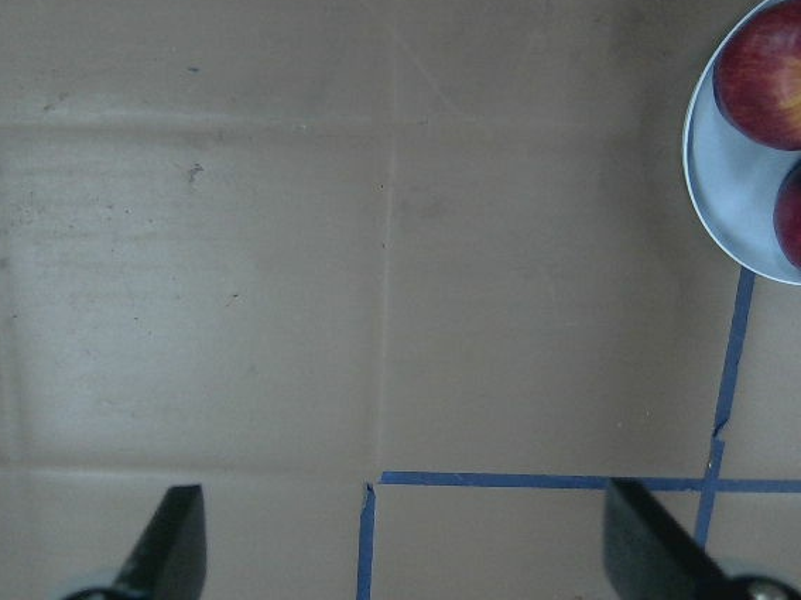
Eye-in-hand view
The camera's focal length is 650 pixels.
The apple at <759, 64> — how much sideways and how much up or down to line up? (Unit: millimeters) Translate 194 mm to the right and 142 mm up.
How far off is the apple at <759, 64> from whoever took this picture? (Unit: millimeters) 331 mm from the camera.
